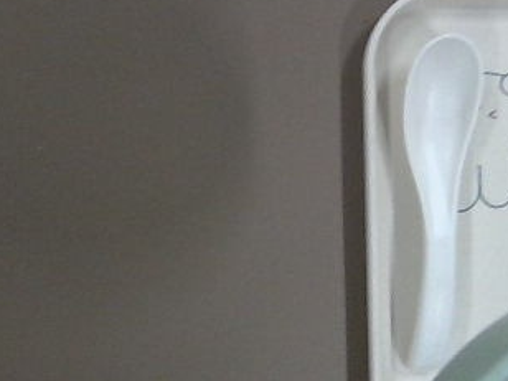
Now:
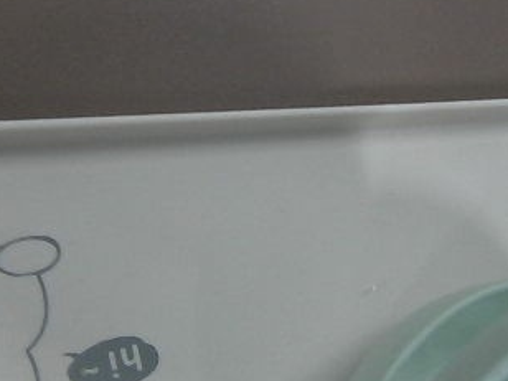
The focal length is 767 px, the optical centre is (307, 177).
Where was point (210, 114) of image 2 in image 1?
out of view
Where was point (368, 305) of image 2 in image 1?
out of view
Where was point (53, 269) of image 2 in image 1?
out of view
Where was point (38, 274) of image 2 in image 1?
out of view
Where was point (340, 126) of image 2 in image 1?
out of view
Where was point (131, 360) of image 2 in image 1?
out of view
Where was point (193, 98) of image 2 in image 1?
out of view
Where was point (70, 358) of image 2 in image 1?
out of view
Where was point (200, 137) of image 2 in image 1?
out of view
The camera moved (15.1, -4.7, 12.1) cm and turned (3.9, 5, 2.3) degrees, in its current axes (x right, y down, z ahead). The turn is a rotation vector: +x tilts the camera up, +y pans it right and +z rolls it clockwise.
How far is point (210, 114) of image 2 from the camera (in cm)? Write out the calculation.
Match in image 1: out of view, so can't triangulate
Depth ≈ 25.4 cm
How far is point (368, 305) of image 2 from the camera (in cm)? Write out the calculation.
Match in image 1: out of view, so can't triangulate
Depth ≈ 28.3 cm
